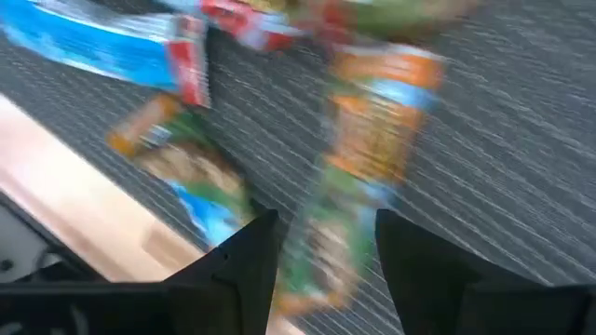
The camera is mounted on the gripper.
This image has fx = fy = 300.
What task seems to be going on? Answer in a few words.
Picking up a wrapped item
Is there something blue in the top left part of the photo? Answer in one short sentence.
Yes, there is a blue item in the top left.
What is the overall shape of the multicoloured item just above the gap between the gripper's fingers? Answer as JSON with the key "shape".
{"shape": "long and narrow"}
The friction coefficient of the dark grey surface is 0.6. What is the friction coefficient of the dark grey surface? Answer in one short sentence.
The friction coefficient of the dark grey surface is 0.6.
Is point (471,267) more in the foreground than point (257,115)?
yes
From this vantage point, how far off is the orange-and-green bar at pixel (325,251)? Report lengths in millimeters. Digits only.
146
